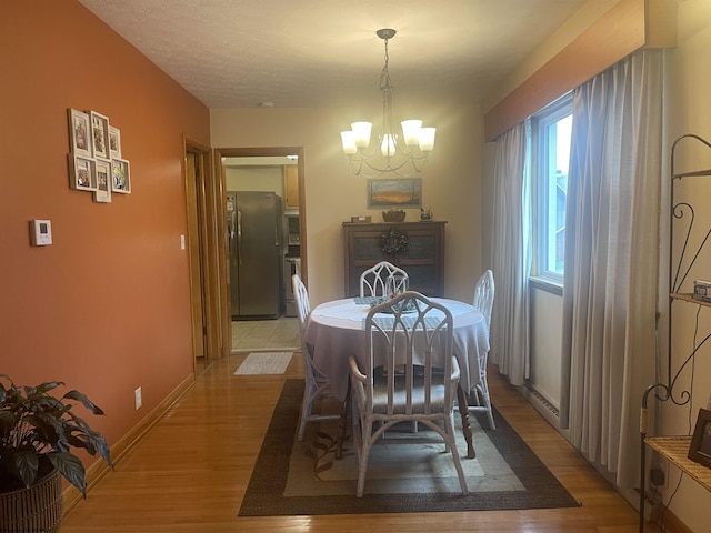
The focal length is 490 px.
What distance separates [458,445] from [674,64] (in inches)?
83.9

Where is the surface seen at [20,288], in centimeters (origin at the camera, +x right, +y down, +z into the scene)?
(-135, 9, 200)

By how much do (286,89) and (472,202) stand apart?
6.72 feet

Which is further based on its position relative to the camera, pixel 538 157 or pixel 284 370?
pixel 284 370

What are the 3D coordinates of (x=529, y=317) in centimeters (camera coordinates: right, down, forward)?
(125, 36, 355)

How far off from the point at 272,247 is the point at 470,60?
12.9 feet

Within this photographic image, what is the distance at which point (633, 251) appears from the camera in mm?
2084

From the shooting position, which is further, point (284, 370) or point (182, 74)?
point (284, 370)

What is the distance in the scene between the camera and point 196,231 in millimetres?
4578

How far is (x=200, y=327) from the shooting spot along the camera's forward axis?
4.66 meters

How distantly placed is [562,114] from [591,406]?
186 cm

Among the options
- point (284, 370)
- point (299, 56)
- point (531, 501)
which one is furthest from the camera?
point (284, 370)

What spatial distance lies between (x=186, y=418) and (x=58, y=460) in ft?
6.18

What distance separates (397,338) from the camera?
8.02 ft

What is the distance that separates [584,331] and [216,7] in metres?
2.50

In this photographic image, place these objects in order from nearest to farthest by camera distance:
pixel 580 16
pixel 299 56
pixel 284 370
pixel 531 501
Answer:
pixel 531 501 → pixel 580 16 → pixel 299 56 → pixel 284 370

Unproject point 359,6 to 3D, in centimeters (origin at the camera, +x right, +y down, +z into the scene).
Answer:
(2, -136, 258)

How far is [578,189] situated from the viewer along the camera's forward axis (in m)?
2.55

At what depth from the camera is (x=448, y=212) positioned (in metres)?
4.83

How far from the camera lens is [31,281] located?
6.76 ft

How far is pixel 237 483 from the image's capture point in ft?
8.13

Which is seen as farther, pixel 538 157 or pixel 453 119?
pixel 453 119

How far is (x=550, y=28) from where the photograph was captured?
2928 mm
